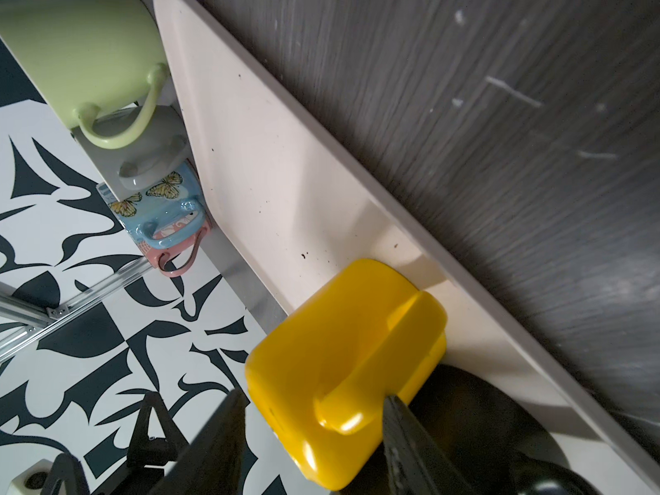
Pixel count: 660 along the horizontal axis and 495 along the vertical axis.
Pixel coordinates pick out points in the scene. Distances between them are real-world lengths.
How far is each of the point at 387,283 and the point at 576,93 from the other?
10.5cm

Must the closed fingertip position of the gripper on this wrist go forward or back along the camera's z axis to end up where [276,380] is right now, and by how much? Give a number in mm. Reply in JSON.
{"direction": "forward", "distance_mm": 34}

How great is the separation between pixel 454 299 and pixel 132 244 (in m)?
0.81

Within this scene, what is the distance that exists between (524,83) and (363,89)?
58 millimetres

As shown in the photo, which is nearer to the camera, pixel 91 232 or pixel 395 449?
pixel 395 449

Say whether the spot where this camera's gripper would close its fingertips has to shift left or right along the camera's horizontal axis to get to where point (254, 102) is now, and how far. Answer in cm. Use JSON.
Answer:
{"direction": "left", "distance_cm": 4.5}

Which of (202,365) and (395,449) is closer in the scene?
(395,449)

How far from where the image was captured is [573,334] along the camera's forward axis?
0.11 meters

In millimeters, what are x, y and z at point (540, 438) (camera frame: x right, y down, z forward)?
(102, 87, 140)

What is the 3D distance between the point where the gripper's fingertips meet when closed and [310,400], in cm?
3.0

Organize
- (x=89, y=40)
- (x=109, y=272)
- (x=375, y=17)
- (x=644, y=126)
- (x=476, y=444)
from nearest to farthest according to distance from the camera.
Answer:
(x=644, y=126), (x=375, y=17), (x=476, y=444), (x=89, y=40), (x=109, y=272)

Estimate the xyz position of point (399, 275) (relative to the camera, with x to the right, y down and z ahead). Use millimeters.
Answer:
(39, 15, 160)

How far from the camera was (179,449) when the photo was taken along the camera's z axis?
30.0cm

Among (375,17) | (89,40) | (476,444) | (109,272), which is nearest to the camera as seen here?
(375,17)

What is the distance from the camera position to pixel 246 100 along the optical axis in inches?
7.23

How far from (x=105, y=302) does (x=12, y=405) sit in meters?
0.27

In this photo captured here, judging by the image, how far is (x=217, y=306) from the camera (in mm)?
785

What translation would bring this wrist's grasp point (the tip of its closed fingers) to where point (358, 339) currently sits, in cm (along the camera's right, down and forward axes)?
(1.8, -0.9, 4.3)

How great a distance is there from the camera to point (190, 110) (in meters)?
0.26

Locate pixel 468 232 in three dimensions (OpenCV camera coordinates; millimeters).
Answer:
(56, -6, 116)

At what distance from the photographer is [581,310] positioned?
3.93 inches

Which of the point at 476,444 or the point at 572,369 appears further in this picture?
the point at 476,444

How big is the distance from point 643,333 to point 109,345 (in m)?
0.92

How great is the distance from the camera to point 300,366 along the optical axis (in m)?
0.13

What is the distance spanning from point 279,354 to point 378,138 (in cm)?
10.7

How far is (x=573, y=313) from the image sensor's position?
4.04 inches

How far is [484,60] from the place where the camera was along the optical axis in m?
0.08
